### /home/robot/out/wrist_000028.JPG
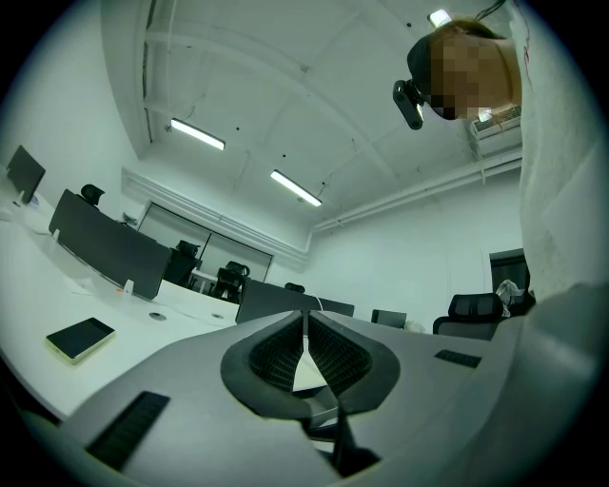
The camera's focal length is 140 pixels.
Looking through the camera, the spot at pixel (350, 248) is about 3.17 metres away.
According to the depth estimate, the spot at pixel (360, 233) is 3.13 metres from the camera.
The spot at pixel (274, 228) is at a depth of 3.77 metres.
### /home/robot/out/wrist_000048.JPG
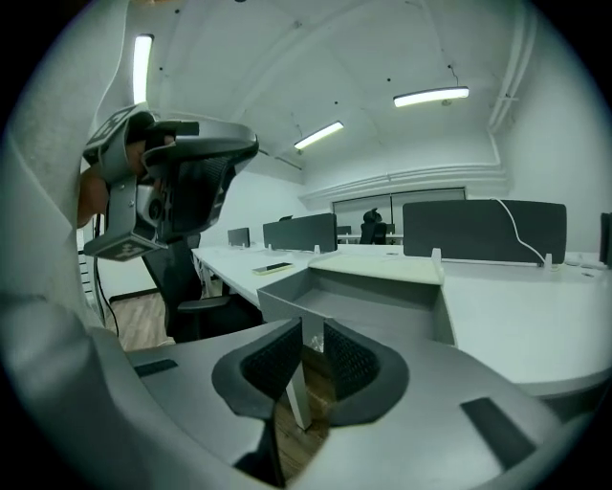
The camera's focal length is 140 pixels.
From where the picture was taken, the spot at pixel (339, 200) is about 4.33 metres away.
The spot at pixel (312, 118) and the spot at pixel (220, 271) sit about 3.53 metres from each other.
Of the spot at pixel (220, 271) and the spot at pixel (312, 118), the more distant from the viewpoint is the spot at pixel (312, 118).
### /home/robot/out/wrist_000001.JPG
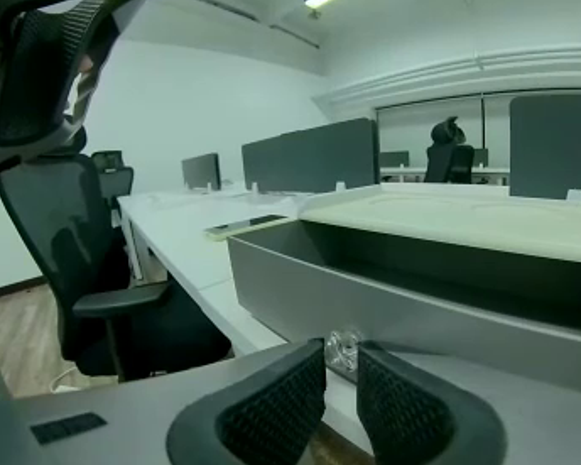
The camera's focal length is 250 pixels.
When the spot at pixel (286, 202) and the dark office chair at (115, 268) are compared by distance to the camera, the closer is the spot at pixel (286, 202).
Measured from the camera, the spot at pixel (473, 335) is 0.08 metres away.
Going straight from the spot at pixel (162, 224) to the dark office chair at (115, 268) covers 0.48 metres.
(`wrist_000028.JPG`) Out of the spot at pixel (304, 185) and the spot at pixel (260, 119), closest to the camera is the spot at pixel (260, 119).
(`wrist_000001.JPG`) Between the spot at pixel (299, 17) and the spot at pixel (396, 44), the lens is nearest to the spot at pixel (396, 44).
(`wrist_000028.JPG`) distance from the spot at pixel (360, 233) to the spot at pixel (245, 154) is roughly 3.11 metres
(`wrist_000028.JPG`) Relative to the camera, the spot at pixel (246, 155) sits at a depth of 2.65 metres.
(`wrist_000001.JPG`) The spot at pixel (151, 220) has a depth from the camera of 0.73 metres.
